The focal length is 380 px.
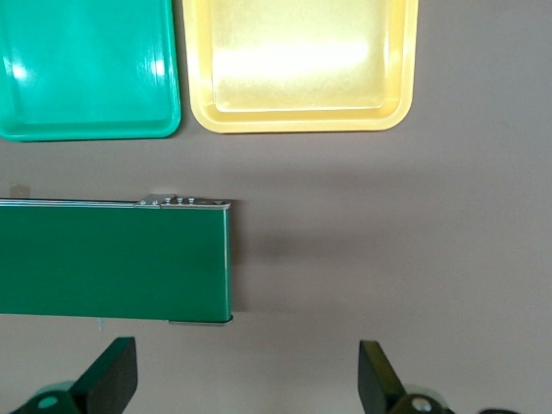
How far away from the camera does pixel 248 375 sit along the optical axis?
0.578 meters

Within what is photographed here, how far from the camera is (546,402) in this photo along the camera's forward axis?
0.558 m

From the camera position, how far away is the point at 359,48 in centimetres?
45.8

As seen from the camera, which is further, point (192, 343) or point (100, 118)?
point (192, 343)

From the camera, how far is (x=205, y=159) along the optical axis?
0.502 m

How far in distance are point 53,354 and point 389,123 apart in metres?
0.606

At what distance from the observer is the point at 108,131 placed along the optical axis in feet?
1.575

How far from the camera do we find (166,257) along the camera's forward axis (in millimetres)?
467

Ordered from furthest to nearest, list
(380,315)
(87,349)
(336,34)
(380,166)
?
(87,349) > (380,315) > (380,166) > (336,34)

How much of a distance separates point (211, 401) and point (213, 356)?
0.272 ft

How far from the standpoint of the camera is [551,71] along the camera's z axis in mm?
451

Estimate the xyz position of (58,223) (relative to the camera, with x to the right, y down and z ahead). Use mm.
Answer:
(-267, 20, 463)

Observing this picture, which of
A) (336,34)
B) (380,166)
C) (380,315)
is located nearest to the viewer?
(336,34)

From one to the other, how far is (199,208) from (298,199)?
0.439ft

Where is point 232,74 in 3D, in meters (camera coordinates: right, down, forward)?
(-0.054, -0.166, 0.475)

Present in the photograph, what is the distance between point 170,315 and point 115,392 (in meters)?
0.371

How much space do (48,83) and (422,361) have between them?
64.5cm

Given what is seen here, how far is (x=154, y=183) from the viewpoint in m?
0.515

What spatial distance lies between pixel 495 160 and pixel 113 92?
0.497 metres

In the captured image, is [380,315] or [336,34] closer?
[336,34]

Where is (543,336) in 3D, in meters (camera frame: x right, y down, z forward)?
(0.382, 0.184, 0.533)

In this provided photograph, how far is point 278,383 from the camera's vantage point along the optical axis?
0.578 metres
